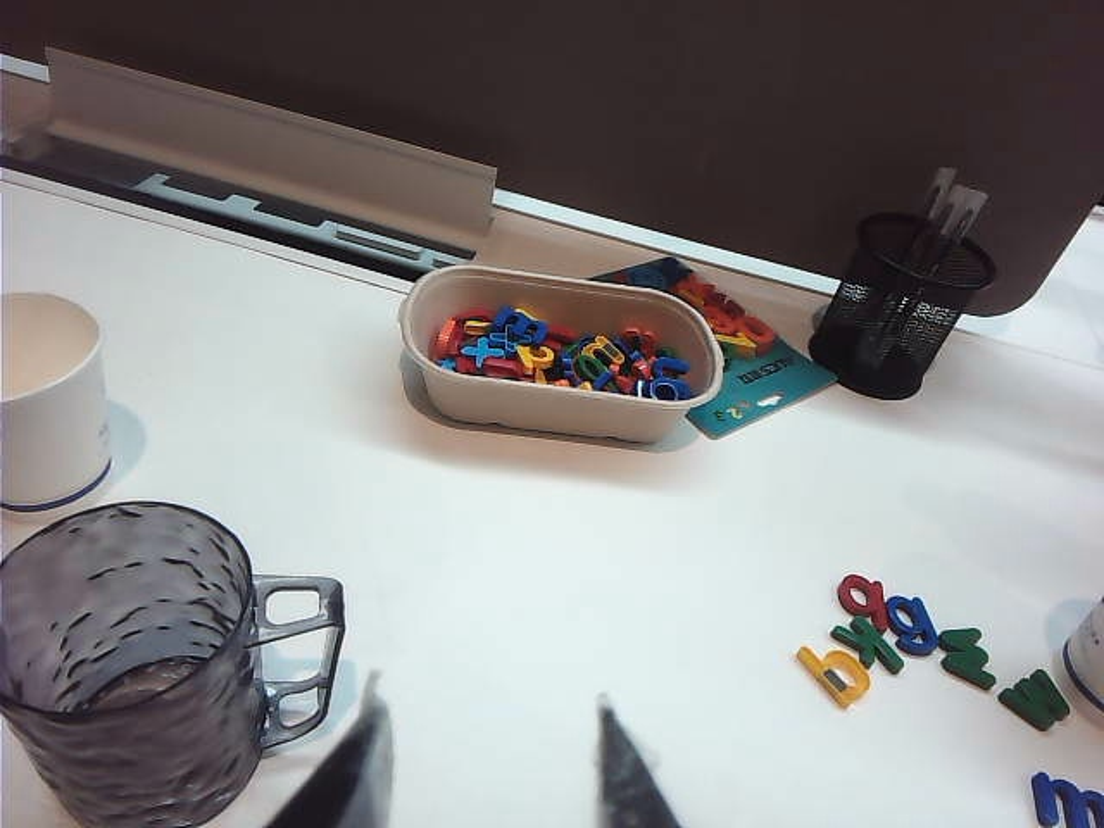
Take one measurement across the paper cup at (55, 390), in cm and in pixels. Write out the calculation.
Physical size: about 9.4 cm
Edge pixels: (55, 295), (55, 506)
Size in pixels = 506 - 295 = 211 px
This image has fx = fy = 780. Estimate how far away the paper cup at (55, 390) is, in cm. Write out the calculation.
Depth = focal length * physical size / size in pixels = 780 * 9.4 / 211 = 34.7 cm
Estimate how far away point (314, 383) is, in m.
0.461
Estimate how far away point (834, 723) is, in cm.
35.6
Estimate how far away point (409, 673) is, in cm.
33.8
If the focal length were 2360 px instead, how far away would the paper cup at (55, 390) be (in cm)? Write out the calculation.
Depth = focal length * physical size / size in pixels = 2360 * 9.4 / 211 = 105.1 cm
